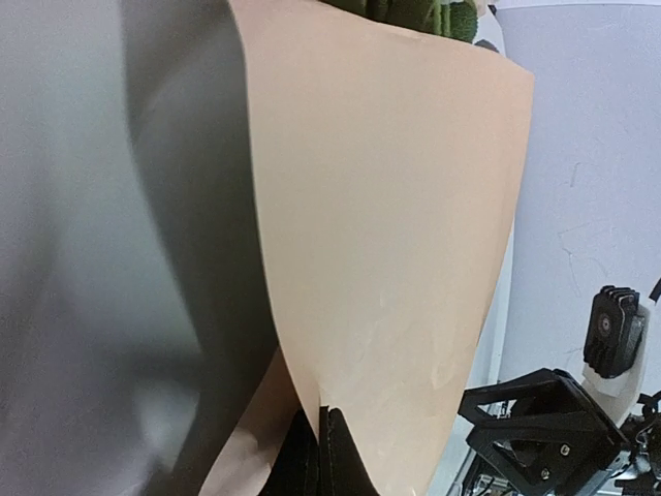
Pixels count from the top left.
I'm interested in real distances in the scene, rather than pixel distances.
The vector from the spot at column 241, row 460 to the spot at column 254, row 214 has a length of 2.8 inches.
From the lens, the spot at column 241, row 460 is about 3.4 inches away.
Between the spot at column 179, row 244 and the spot at column 453, row 245, the one that comes first in depth is the spot at column 179, row 244.
Looking through the camera, the spot at column 254, row 214 is about 3.7 inches away.
From the lens, the spot at column 304, row 104 is about 3.3 inches away.
The spot at column 198, row 151 is at a depth of 3.1 inches.
The estimated depth of the spot at column 209, row 299 from the camera is 3.3 inches.
distance from the spot at column 198, row 151 to the spot at column 209, row 299 is roughly 1.4 inches
